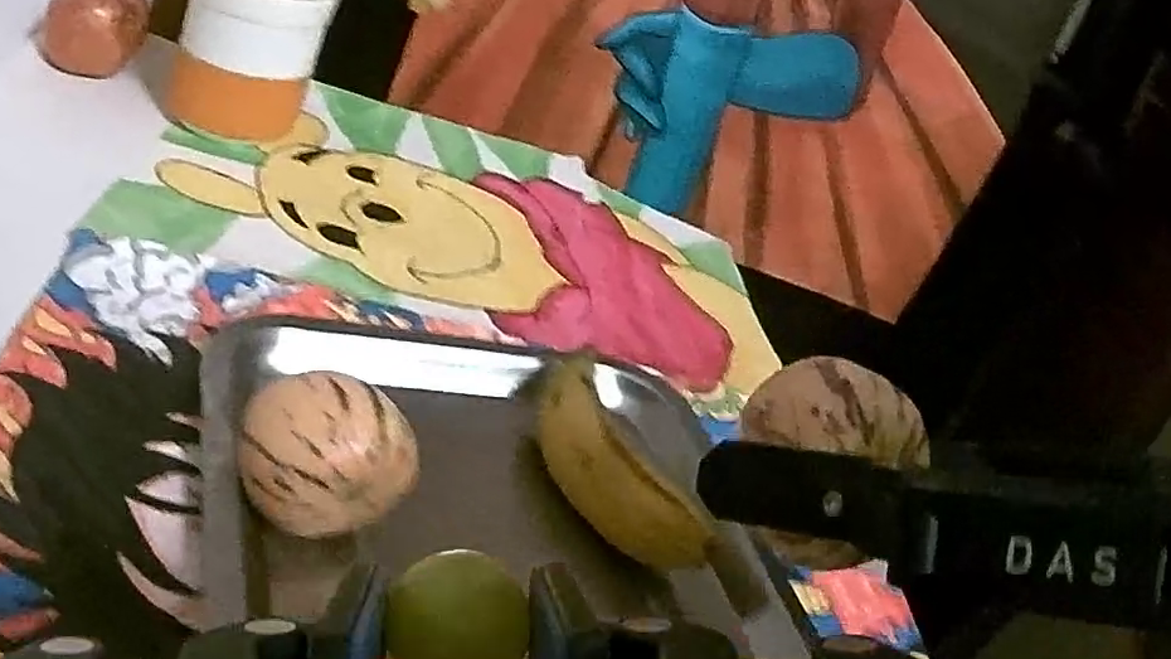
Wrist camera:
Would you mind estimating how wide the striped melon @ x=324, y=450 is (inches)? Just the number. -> 2.1
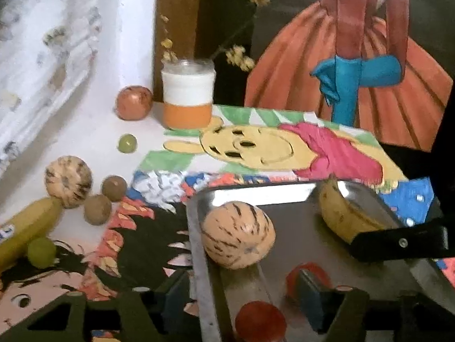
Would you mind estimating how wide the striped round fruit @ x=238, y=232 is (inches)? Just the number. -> 2.1
